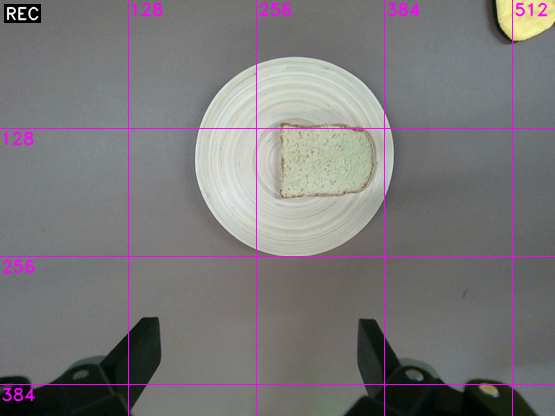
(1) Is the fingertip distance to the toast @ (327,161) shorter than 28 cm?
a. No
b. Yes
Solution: a.
